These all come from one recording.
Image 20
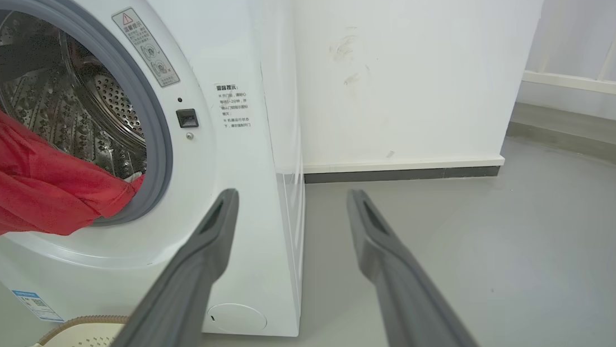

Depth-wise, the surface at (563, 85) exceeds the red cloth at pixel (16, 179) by 0.978 m.
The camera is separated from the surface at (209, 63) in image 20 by 0.274 m.
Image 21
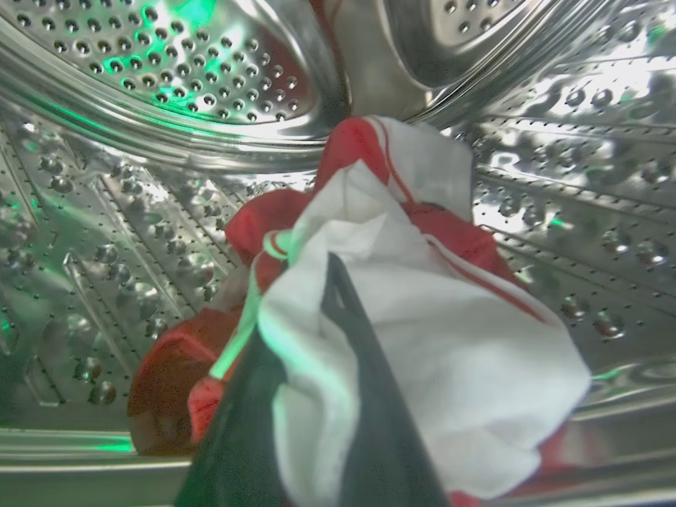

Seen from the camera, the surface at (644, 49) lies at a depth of 0.239 m.
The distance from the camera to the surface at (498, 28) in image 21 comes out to 0.287 m.
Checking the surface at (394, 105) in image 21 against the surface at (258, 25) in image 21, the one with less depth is the surface at (258, 25) in image 21.
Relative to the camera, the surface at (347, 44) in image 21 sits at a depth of 0.284 m.
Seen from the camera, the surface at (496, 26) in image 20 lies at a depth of 0.753 m.
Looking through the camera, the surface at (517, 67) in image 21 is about 0.302 m away.
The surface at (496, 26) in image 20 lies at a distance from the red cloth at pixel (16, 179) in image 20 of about 1.032 m.
